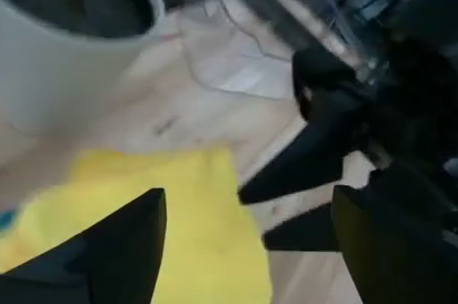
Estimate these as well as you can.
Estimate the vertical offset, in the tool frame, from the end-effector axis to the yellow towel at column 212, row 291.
12.1 cm down
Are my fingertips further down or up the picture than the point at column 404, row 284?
up
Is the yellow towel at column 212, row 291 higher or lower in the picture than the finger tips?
lower
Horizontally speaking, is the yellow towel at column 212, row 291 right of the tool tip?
nope
